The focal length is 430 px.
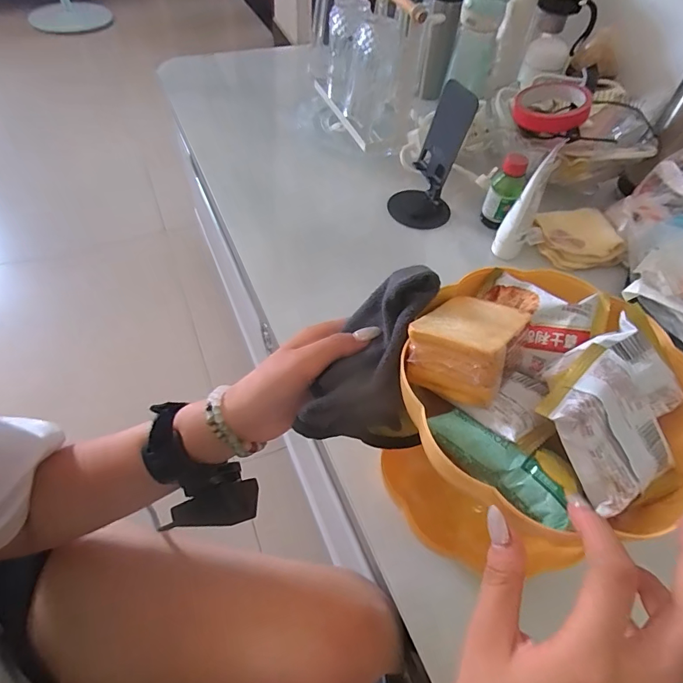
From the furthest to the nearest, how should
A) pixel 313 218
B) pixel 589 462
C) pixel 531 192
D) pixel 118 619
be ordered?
pixel 313 218 > pixel 531 192 > pixel 118 619 > pixel 589 462

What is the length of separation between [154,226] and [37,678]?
1.282m

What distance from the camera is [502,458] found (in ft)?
0.793

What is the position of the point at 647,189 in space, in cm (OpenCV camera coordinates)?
(39.1, -19.4, 55.2)

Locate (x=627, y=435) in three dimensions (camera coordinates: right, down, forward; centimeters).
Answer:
(15.2, 5.0, 22.7)

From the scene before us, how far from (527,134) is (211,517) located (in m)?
0.619

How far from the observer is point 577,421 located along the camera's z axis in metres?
0.222

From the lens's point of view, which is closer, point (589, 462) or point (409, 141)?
point (589, 462)

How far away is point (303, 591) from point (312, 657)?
0.138 ft

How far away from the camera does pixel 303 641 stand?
0.310 meters

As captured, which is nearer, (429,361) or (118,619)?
(429,361)

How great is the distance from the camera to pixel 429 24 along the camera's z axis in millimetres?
652

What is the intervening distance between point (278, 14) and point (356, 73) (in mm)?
2093

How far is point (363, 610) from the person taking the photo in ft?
1.062

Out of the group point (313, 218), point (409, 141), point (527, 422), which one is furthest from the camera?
point (313, 218)

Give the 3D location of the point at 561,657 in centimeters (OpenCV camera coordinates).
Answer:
(8.7, 12.5, 16.7)

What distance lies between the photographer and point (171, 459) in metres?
0.314

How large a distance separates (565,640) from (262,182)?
119.2cm

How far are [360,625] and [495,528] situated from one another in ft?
0.572

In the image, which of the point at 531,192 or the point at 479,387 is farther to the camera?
the point at 531,192

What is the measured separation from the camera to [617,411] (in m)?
0.228

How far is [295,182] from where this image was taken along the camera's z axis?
114.6 cm

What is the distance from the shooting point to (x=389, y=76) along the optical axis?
2.296 ft
